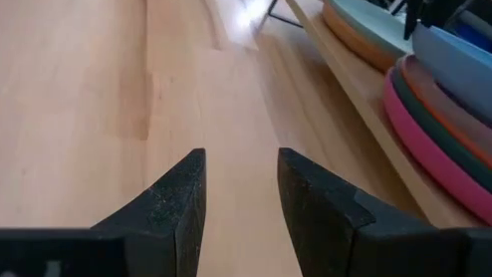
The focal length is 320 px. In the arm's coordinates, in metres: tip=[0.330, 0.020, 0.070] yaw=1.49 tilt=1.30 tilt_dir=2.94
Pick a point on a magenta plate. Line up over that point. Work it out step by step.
Magenta plate: at (432, 157)
Going straight down, the gripper lands at: (166, 270)
Gap right in the image ~ 0.160 m
Gap up in the image ~ 0.077 m
Image right, in the arm's axes = (cos(yaw), sin(yaw)) = (cos(1.49), sin(1.49)) = (0.081, 0.997)
Image up, in the arm's axes = (-sin(yaw), cos(yaw)) = (-0.997, 0.081)
Move = gap right * image right + gap up * image up = 0.160 * (0.081, 0.997) + 0.077 * (-0.997, 0.081) = (-0.064, 0.166) m
Goal = tip + move = (0.330, 0.020) + (-0.064, 0.166) = (0.266, 0.186) m
Length of the move = sqrt((-0.064)**2 + 0.166**2) = 0.178 m
Already lined up (within 0.02 m)? 0.178 >= 0.02, so no
